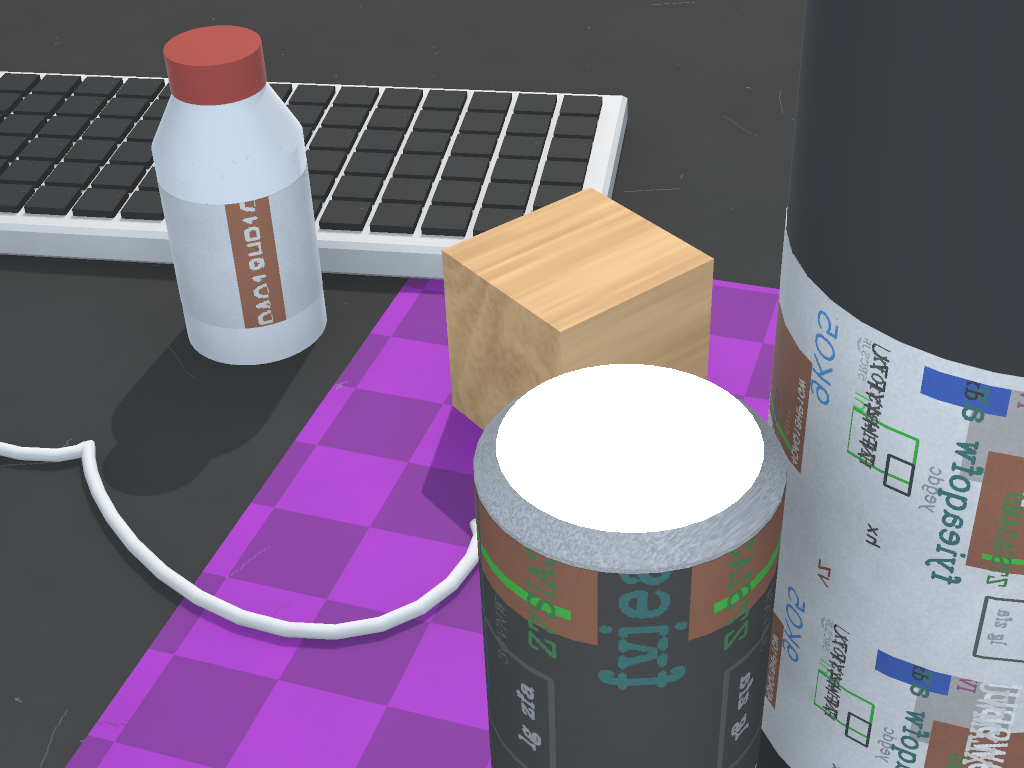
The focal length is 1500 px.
depth of the keyboard at 361,162
Answer: 58.0 centimeters.
From the camera's point of view, is the spot at 854,231 or the bottle at 237,202 farther away?
Answer: The bottle at 237,202.
Calculate the distance from the spot at 680,350 to the keyboard at 361,162.
Answer: 18.6 centimeters.
Find the distance between the block at 570,301 and the camera.
Answer: 42.3 centimeters.
Work out how far the spot at 152,209 is from the camera's viewpoint.
Answer: 55.6 centimeters.
Kindly provide the distance between the bottle at 237,202 and the block at 570,301.
Answer: 11.7 centimeters.
Which is farther from the spot the photo was taken from, the spot at 956,430 or the spot at 67,451?
Answer: The spot at 67,451.
The spot at 553,630: less than 51 centimeters from camera?
Answer: Yes.
